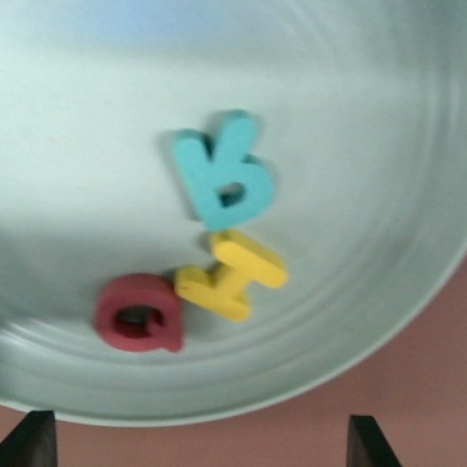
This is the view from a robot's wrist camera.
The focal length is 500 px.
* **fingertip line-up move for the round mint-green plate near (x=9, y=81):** left 51 millimetres; up 111 millimetres
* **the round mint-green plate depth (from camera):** 135 millimetres
